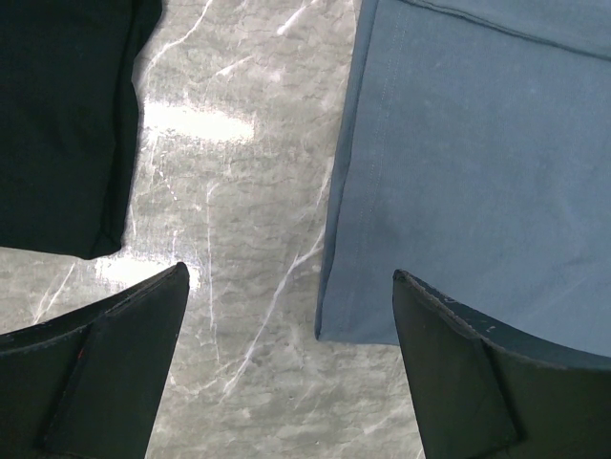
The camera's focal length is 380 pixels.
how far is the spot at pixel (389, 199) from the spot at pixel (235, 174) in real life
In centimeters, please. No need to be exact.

11 centimeters.

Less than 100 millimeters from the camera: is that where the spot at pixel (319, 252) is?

No.

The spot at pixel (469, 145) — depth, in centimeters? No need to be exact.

26 centimeters.

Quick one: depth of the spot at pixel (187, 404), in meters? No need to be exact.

0.26 meters.

